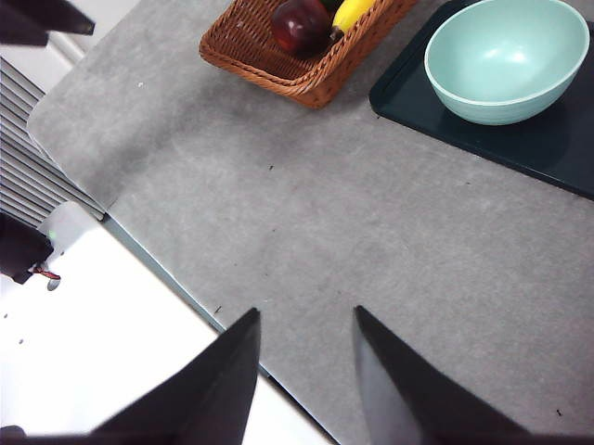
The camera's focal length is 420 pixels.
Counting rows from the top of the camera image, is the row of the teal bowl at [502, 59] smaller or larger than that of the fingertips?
smaller

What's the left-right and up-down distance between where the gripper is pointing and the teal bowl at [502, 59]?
18.3 centimeters right, 7.1 centimeters up

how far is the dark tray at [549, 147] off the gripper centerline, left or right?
19.9 centimeters right

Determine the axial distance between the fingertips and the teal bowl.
31.3 centimeters

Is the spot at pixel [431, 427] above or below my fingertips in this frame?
below

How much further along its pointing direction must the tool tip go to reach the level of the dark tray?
23.6 centimeters

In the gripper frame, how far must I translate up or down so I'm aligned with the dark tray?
0.4 centimeters up

